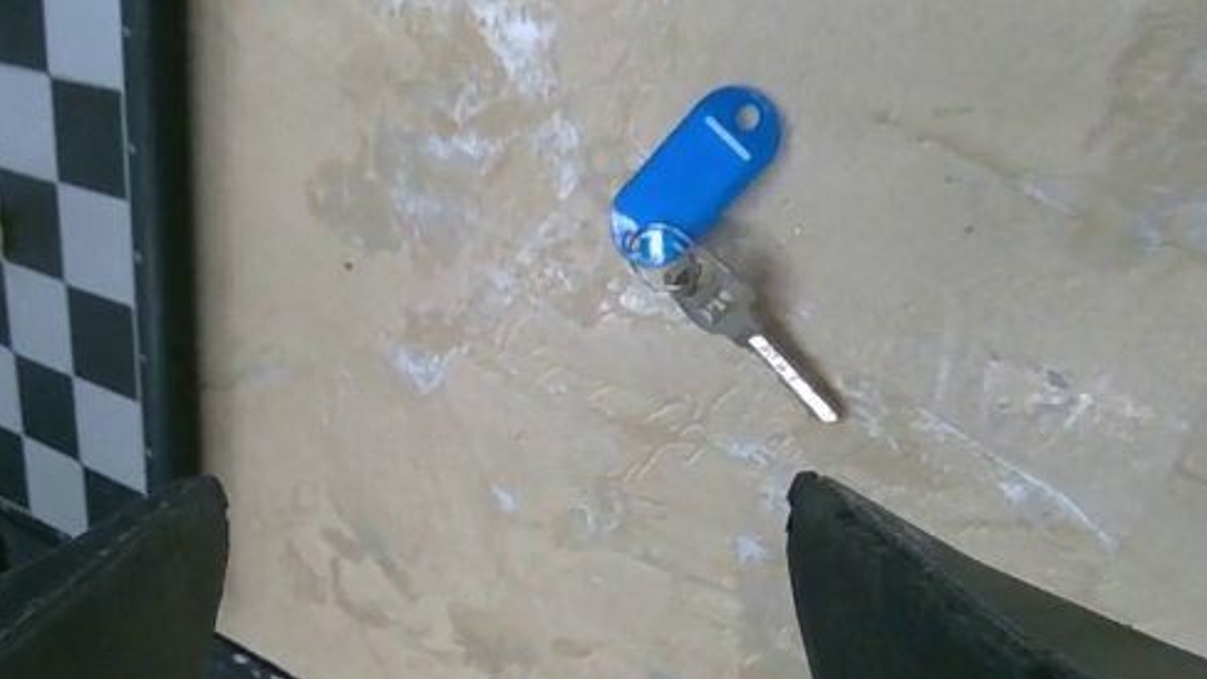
Q1. For my lab report, what is the width of the blue tag near x=717, y=149, in centimetres?
A1. About 2 cm, judging by the image.

Q2. What is the maximum extent of the blue tag near x=717, y=149, in centimetres?
A2. 5 cm or so.

Q3. Please report the distance between the lens and the blue tag near x=717, y=149. Answer in centimetres.
A3. It's 25 cm away.

